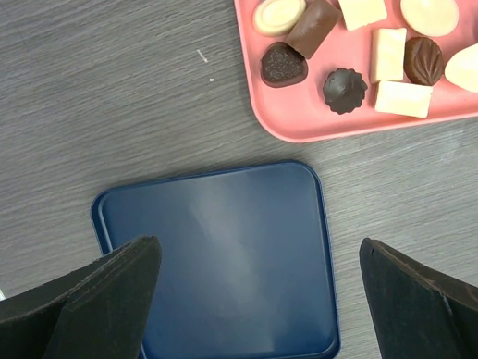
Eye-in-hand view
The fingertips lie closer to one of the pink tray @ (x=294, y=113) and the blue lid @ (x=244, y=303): the pink tray.
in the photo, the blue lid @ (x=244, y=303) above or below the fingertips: Below.
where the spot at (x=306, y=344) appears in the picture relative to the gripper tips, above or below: Below.
